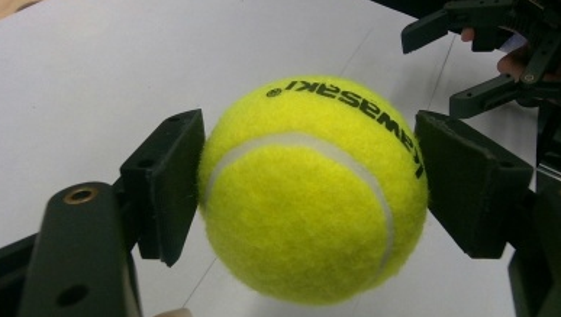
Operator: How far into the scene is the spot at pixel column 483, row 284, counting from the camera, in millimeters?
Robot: 218 millimeters.
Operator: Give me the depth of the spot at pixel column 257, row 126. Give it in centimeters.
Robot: 7.5 centimeters.
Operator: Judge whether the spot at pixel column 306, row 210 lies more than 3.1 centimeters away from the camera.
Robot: Yes.
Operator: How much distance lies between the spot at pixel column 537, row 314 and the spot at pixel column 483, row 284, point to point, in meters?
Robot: 0.193 meters.
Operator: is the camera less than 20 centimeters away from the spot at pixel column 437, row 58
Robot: No.
